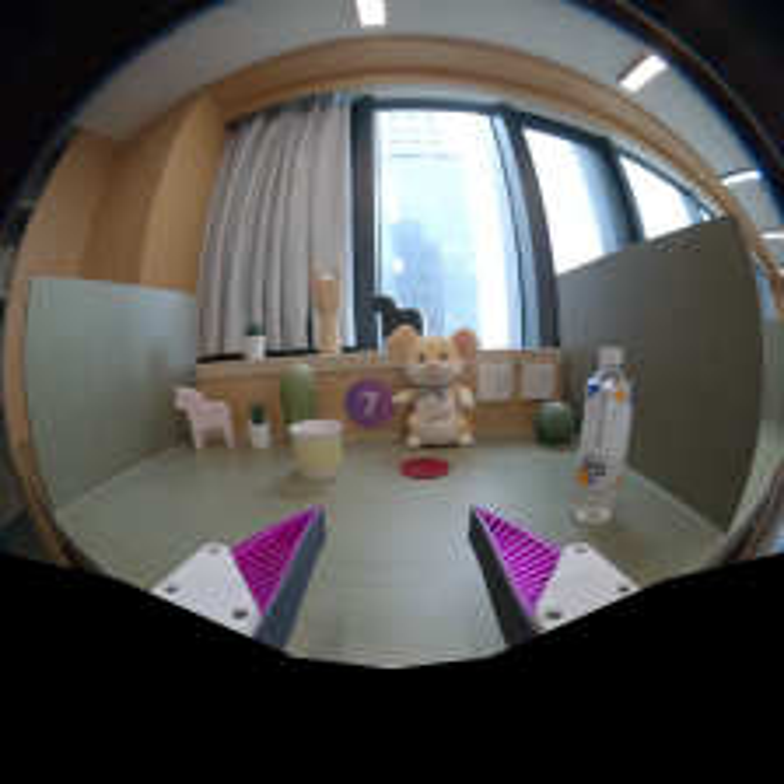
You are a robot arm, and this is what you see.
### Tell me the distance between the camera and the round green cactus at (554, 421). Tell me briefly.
Roughly 582 millimetres.

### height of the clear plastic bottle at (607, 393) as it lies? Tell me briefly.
It stands 199 millimetres high.

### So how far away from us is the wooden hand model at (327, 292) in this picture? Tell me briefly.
793 millimetres from the camera.

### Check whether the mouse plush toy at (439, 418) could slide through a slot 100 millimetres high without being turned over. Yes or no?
no

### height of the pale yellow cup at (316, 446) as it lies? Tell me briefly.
It stands 85 millimetres high.

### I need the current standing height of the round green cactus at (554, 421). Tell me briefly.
I'd say 85 millimetres.

